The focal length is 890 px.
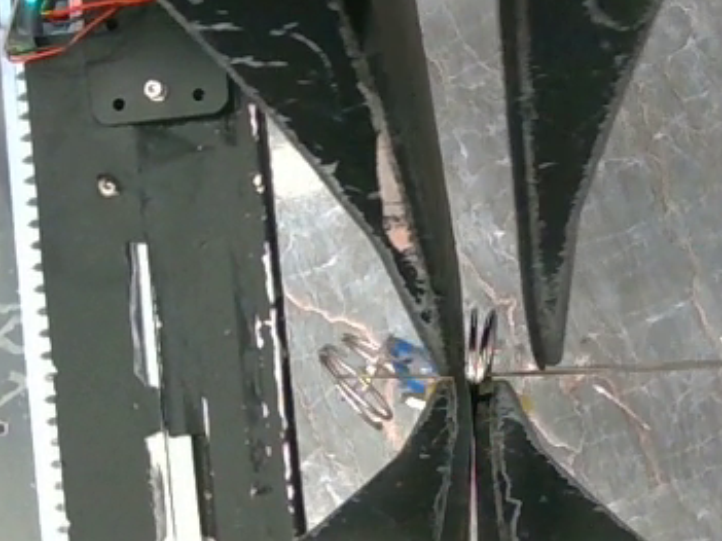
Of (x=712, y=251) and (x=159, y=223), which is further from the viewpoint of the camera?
(x=159, y=223)

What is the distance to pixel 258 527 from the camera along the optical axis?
0.441 metres

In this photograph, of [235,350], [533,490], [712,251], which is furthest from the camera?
[235,350]

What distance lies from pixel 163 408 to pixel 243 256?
0.277 feet

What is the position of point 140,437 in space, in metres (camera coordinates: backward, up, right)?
(-0.452, -0.082, -0.106)

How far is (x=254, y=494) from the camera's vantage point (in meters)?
0.442

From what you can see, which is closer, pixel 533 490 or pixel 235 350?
pixel 533 490

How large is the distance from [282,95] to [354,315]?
1.109 ft

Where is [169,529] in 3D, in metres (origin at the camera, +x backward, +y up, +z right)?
(-0.446, -0.127, -0.091)

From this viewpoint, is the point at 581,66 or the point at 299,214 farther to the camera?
the point at 299,214

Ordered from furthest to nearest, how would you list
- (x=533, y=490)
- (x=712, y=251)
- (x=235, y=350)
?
(x=235, y=350)
(x=712, y=251)
(x=533, y=490)

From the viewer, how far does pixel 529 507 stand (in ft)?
0.294

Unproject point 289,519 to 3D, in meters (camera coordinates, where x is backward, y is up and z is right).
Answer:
(-0.439, -0.122, -0.034)

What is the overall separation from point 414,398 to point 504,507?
344mm

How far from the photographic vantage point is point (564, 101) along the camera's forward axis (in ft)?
0.338

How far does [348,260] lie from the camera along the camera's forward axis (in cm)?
44.2

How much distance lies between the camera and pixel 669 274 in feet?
1.357

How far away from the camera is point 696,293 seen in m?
0.411

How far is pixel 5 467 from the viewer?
1.519 ft

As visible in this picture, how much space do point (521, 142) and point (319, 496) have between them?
1.158 ft

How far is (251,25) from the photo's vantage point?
94 mm

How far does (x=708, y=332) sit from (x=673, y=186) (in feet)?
0.238

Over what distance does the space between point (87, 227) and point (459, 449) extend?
38.3cm
